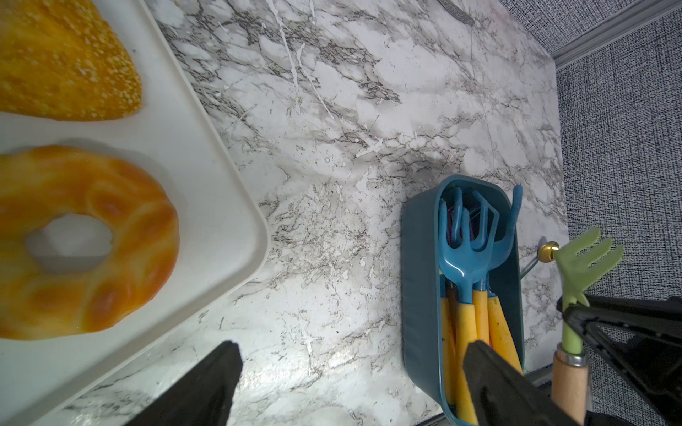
Lining up the fingers on the orange doughnut at pixel (103, 191) means moving them 147 mm left and 36 mm up.
The side of the gripper that the white tray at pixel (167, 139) is on is the left.
Measured at the fingertips, my distance to the wooden handle at pixel (479, 295) is 235 mm.
The fingertips would come level with the orange doughnut at pixel (103, 191) after a forward move of 72 mm.
